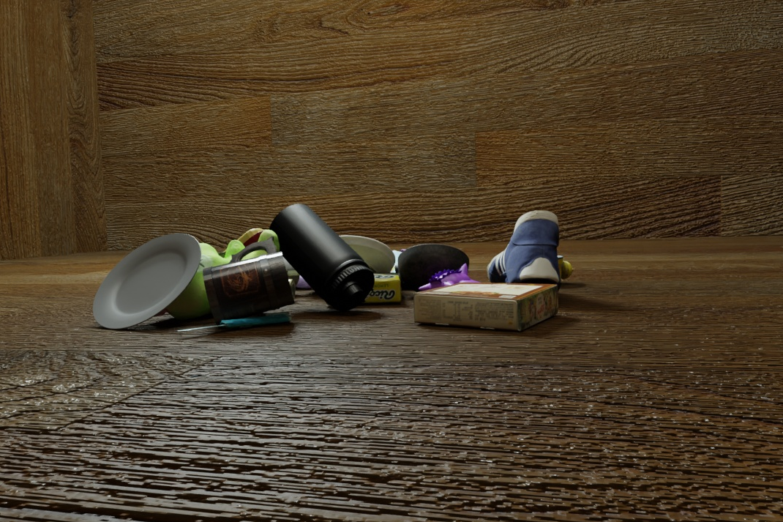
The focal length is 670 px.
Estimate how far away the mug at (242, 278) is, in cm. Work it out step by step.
Edge pixels: (206, 293), (288, 265)
Physical span across the view ≈ 11.9 cm
Apparent span = √((288 - 206)² + (293 - 265)²) = 87 px
Distance = focal length · physical span / apparent span = 670 · 11.9 / 87 = 91.6 cm
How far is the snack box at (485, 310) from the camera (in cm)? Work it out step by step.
Edge pixels: (413, 307), (558, 307)
Physical span across the view ≈ 18.9 cm
Apparent span = 558 - 413 = 145 px
Distance = focal length · physical span / apparent span = 670 · 18.9 / 145 = 87.3 cm
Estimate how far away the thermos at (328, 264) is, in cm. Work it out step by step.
Edge pixels: (276, 214), (363, 302)
Physical span across the view ≈ 18.9 cm
Apparent span = √((363 - 276)² + (302 - 214)²) = 124 px
Distance = focal length · physical span / apparent span = 670 · 18.9 / 124 = 102.1 cm
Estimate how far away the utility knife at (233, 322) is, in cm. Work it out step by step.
Edge pixels: (178, 329), (291, 317)
Physical span across the view ≈ 14.8 cm
Apparent span = √((291 - 178)² + (329 - 317)²) = 114 px
Distance = focal length · physical span / apparent span = 670 · 14.8 / 114 = 87.0 cm
